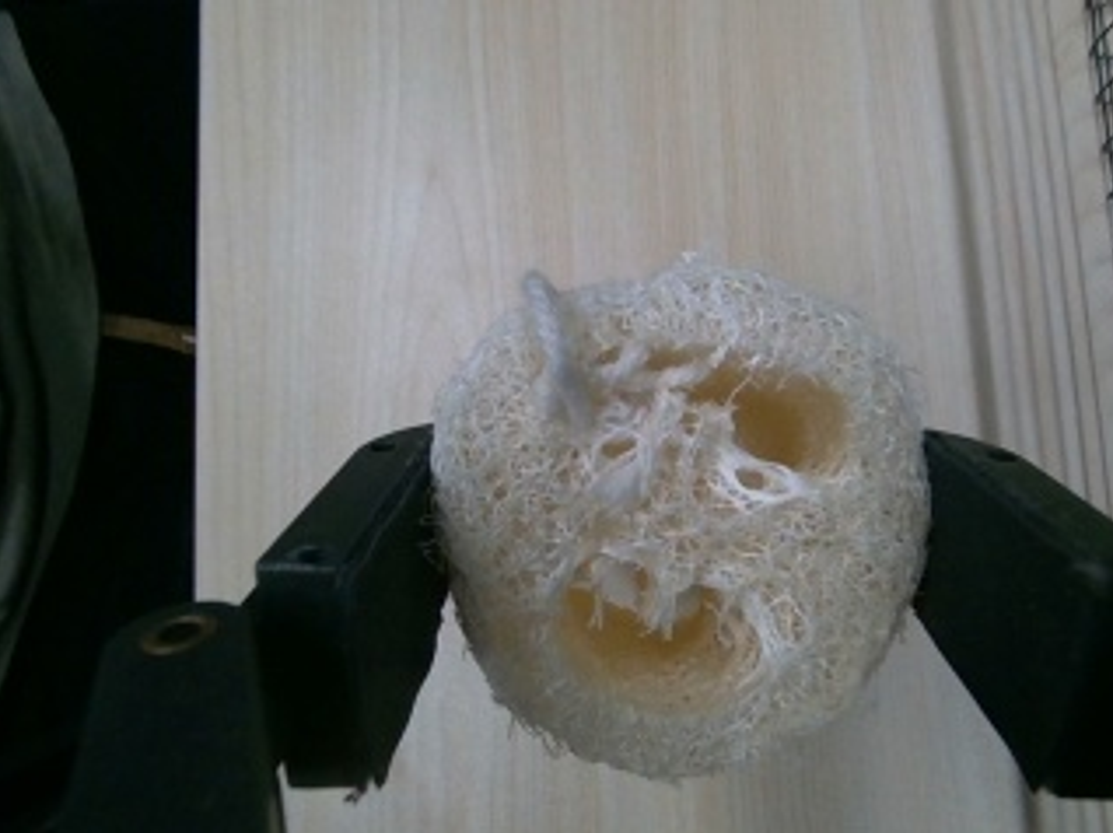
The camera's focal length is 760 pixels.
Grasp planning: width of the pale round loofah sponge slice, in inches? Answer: 1.9 inches
